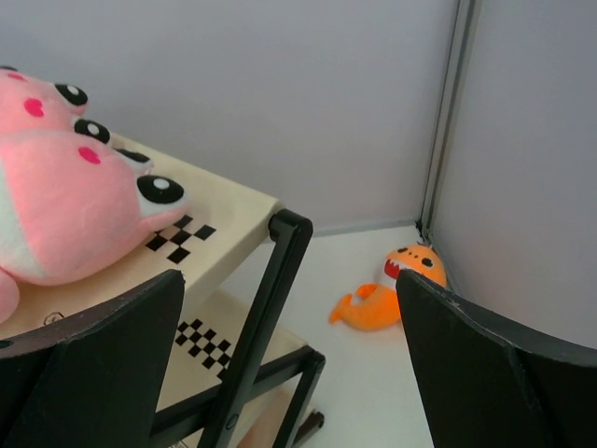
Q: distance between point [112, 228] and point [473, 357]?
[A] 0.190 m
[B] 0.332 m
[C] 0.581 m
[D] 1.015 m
A
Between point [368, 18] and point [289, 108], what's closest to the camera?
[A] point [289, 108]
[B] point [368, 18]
B
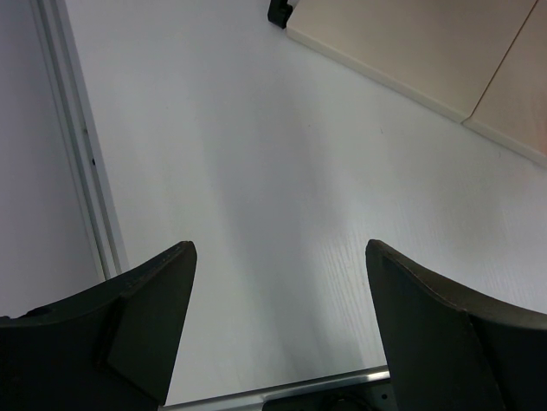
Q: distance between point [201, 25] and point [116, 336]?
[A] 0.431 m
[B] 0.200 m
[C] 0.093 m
A
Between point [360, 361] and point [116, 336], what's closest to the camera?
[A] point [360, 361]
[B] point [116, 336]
B
